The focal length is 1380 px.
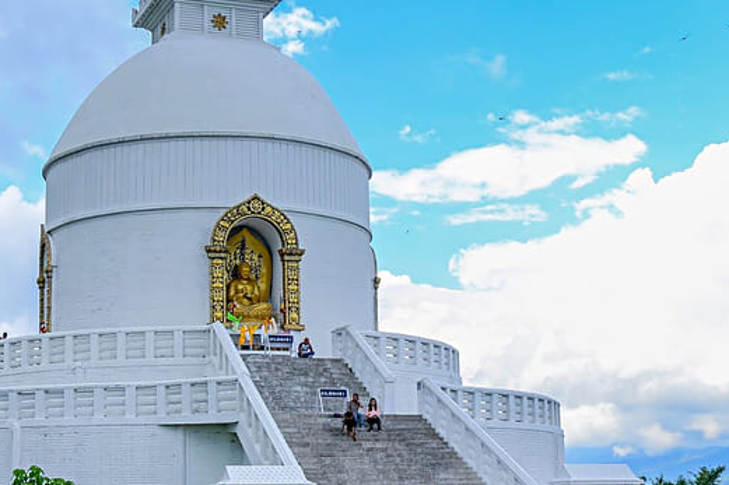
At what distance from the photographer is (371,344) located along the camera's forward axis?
27.9 m

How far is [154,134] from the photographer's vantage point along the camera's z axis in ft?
101

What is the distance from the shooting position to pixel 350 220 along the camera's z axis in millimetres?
32541

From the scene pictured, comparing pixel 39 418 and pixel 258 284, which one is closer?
pixel 39 418

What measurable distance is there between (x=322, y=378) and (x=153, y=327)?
363 centimetres

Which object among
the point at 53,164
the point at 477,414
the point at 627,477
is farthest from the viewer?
the point at 53,164

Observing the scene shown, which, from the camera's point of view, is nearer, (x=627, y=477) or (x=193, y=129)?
(x=627, y=477)

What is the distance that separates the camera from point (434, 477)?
22.9 m

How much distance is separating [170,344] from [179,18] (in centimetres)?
1059

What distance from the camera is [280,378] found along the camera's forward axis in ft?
86.7

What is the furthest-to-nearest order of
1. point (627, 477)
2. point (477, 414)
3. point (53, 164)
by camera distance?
point (53, 164) > point (477, 414) > point (627, 477)

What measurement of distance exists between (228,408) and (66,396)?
9.93 ft

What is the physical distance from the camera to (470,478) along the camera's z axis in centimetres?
2312

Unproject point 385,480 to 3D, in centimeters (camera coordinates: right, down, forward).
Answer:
(33, 386, 2248)

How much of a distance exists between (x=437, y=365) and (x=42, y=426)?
905 centimetres

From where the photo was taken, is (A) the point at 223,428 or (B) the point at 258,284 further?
(B) the point at 258,284

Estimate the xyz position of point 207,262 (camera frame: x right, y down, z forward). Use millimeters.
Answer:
(-3456, 433, 30200)

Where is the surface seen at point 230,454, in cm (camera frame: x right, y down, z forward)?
(-236, 374, 2413)

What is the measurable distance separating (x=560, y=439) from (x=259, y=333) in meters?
6.91

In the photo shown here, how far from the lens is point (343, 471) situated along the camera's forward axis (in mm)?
22367

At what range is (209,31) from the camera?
34.4 meters

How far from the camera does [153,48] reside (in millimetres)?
33338

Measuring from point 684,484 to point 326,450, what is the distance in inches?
630
